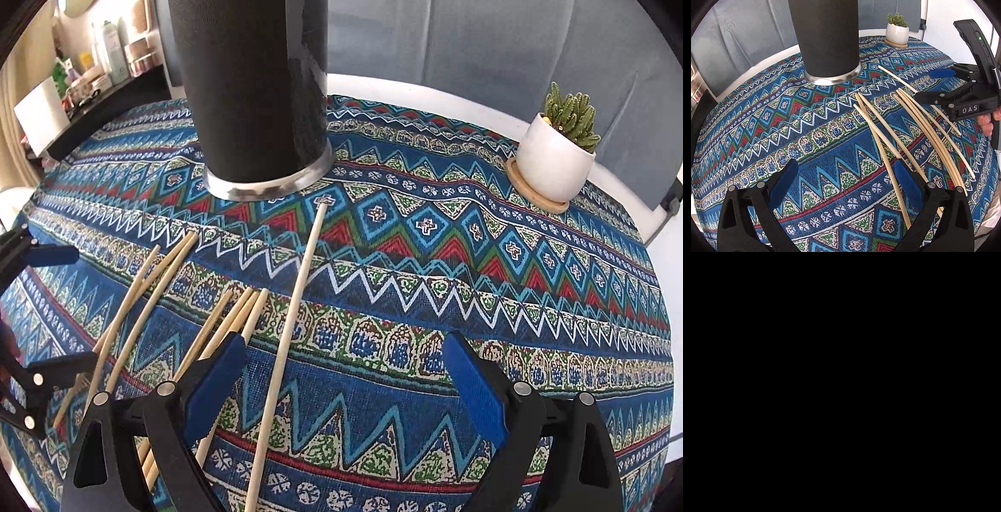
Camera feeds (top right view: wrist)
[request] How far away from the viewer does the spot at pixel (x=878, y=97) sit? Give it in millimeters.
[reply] ~166 mm
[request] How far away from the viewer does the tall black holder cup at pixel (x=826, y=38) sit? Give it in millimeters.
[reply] ~131 mm
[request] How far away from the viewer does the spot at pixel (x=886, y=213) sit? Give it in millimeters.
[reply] ~88 mm
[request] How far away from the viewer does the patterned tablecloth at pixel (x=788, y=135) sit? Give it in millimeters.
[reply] ~143 mm
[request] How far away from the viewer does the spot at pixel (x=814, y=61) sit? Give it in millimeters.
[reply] ~163 mm
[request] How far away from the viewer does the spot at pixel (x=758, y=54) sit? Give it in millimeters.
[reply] ~290 mm
